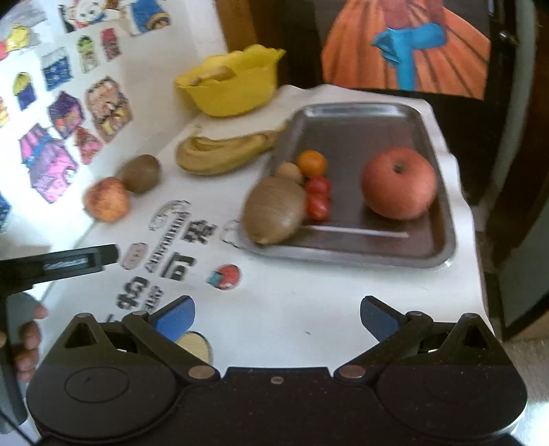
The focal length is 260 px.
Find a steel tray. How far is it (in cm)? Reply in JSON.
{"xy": [429, 220], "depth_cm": 21.8}
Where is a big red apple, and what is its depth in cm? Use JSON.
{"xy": [400, 184], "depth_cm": 19.5}
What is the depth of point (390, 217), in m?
0.216
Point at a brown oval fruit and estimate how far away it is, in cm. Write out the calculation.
Pixel: (275, 209)
Endpoints: (263, 244), (285, 178)
Size in pixels = sqrt((285 - 263)^2 + (244 - 178)^2) = 70 px
Actual size ≈ 6.4 cm
Distance from the camera = focal length * actual size / size in pixels = 260 * 6.4 / 70 = 23.8 cm
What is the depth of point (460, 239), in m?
0.202
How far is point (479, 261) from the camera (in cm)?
18.6
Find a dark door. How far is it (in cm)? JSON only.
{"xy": [477, 128], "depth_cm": 69.8}
